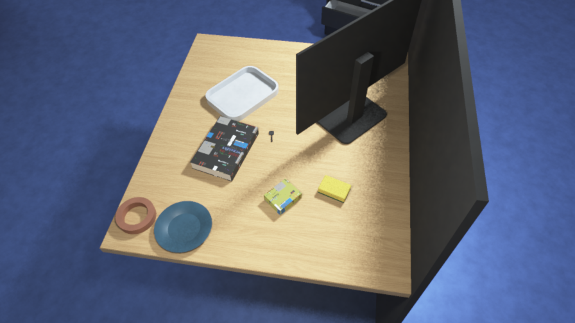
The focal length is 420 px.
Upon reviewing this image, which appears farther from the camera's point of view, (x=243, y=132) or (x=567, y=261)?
(x=567, y=261)

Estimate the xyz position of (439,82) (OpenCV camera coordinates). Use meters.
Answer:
(0.393, -0.204, 1.085)

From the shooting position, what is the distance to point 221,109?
149.9 centimetres

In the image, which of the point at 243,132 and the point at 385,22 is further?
the point at 243,132

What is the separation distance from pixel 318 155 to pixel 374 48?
38.3cm

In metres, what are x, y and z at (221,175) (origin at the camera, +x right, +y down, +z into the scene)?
(-0.211, 0.046, 1.350)

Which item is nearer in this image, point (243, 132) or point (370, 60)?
point (370, 60)

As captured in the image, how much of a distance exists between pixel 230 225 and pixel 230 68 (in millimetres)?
700

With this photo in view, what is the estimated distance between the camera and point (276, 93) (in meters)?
1.57

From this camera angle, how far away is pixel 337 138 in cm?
143.9

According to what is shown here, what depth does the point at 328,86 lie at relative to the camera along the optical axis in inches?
49.73

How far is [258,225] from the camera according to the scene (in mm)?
1256

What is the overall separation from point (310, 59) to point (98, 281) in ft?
4.57

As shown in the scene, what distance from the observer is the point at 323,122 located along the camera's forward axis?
1.48 meters

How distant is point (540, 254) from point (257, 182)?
1.38 m

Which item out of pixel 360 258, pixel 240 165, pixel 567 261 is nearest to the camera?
pixel 360 258

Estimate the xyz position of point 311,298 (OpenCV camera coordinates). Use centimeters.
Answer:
(10.2, 58.2, 177.9)

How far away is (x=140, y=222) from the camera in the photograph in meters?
1.24

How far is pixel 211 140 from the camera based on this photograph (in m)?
1.41

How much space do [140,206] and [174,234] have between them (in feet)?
0.51

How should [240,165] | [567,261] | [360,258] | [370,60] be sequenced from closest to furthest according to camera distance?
[360,258] < [370,60] < [240,165] < [567,261]

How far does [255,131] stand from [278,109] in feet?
0.52

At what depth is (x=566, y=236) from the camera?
1.93 m
